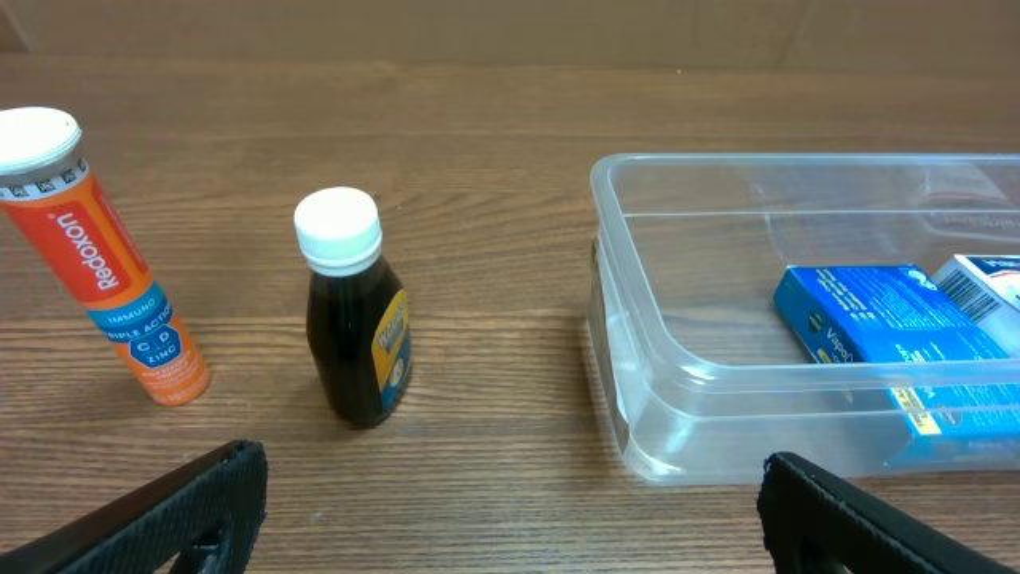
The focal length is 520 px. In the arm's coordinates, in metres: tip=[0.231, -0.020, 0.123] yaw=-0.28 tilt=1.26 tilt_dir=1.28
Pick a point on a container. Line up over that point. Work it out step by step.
Container: pixel (721, 396)
Going straight down, the gripper lands: below the image
Offset right in the image ~ 0.076 m
Offset up in the image ~ 0.057 m
Image right, in the arm's axes = (cos(yaw), sin(yaw)) = (cos(-0.28), sin(-0.28)) = (0.961, -0.276)
Image up, in the arm's axes = (-sin(yaw), cos(yaw)) = (0.276, 0.961)
Move = offset right * image right + offset up * image up = 0.076 * (0.961, -0.276) + 0.057 * (0.276, 0.961) = (0.089, 0.034) m
Goal = tip + move = (0.231, -0.020) + (0.089, 0.034) = (0.320, 0.014) m
Length of the move = sqrt(0.089**2 + 0.034**2) = 0.095 m
Lined up to begin with (within 0.02 m)? 0.095 >= 0.02, so no
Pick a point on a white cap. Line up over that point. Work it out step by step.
White cap: pixel (338, 228)
Going straight down, the gripper lands: below the image
Offset right in the image ~ -0.059 m
Offset up in the image ~ 0.097 m
Image right, in the arm's axes = (cos(yaw), sin(yaw)) = (cos(-0.28), sin(-0.28)) = (0.961, -0.276)
Image up, in the arm's axes = (-sin(yaw), cos(yaw)) = (0.276, 0.961)
Move = offset right * image right + offset up * image up = -0.059 * (0.961, -0.276) + 0.097 * (0.276, 0.961) = (-0.030, 0.110) m
Goal = tip + move = (0.231, -0.020) + (-0.030, 0.110) = (0.201, 0.090) m
Length of the move = sqrt((-0.030)**2 + 0.110**2) = 0.114 m
Lined up to begin with (within 0.02 m)? 0.114 >= 0.02, so no
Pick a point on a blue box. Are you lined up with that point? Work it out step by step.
Blue box: pixel (866, 313)
Going straight down, the gripper lands: below the image
Offset right in the image ~ 0.192 m
Offset up in the image ~ 0.140 m
Image right, in the arm's axes = (cos(yaw), sin(yaw)) = (cos(-0.28), sin(-0.28)) = (0.961, -0.276)
Image up, in the arm's axes = (-sin(yaw), cos(yaw)) = (0.276, 0.961)
Move = offset right * image right + offset up * image up = 0.192 * (0.961, -0.276) + 0.140 * (0.276, 0.961) = (0.223, 0.082) m
Goal = tip + move = (0.231, -0.020) + (0.223, 0.082) = (0.454, 0.062) m
Length of the move = sqrt(0.223**2 + 0.082**2) = 0.238 m
Lined up (within 0.02 m)? 0.238 >= 0.02, so no
